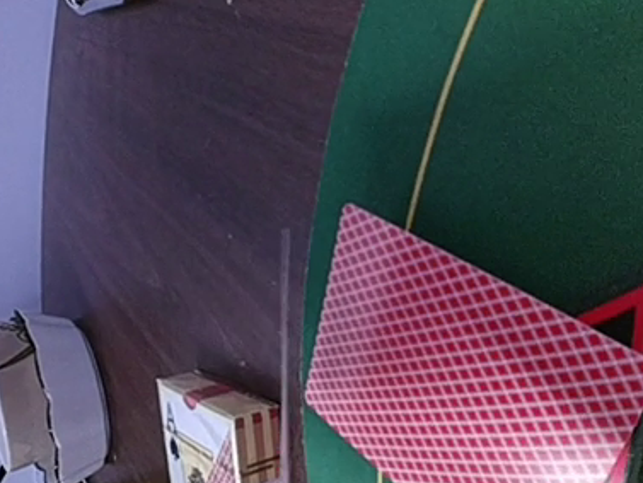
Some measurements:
Question: Depth check: is the point at (575,352) in front of the point at (9,482) from the camera's point of view? Yes or no?
Answer: Yes

Question: Please tell me whether the point at (135,4) or the point at (539,304) is farther from the camera.
Answer: point at (135,4)

Question: Find the depth of the point at (70,203). (in millimetres) Just the number.
Answer: 390

Question: Which is farther out, the point at (63,326) or the point at (4,149)?
Answer: point at (4,149)

Question: Compute the norm of the vector from the point at (575,352) to the point at (9,482). (in millimetres) Just the number.
Answer: 693

Question: What's the length of the vector from the point at (539,304) to the point at (63,326)? (in millimetres) Just the number.
Answer: 363

